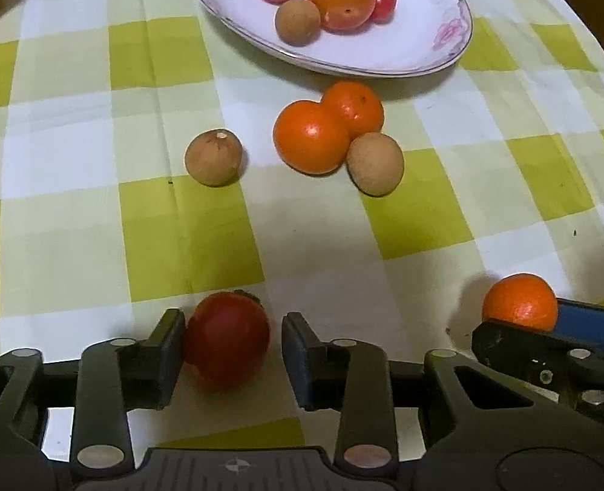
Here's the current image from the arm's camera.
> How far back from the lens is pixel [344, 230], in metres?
0.204 m, roughly.
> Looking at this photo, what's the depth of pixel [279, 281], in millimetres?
187 mm, roughly.
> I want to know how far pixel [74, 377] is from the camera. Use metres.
It's about 0.088 m away.
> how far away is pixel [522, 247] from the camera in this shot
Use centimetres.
Looks like 22.5 cm.
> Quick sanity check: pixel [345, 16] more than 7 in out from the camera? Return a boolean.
true
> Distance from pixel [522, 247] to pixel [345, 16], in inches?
Close to 6.3 in.
